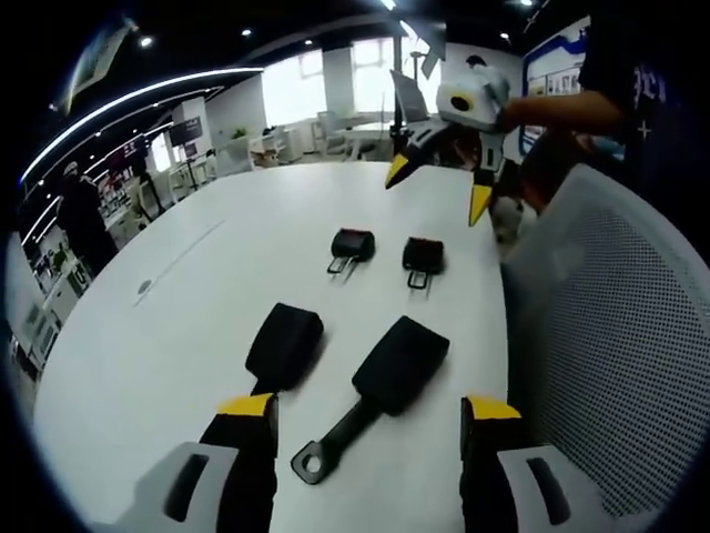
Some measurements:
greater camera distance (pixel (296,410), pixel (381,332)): pixel (381,332)
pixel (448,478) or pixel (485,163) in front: pixel (448,478)
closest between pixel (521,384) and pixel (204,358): pixel (521,384)
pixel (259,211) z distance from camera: 47.3 cm
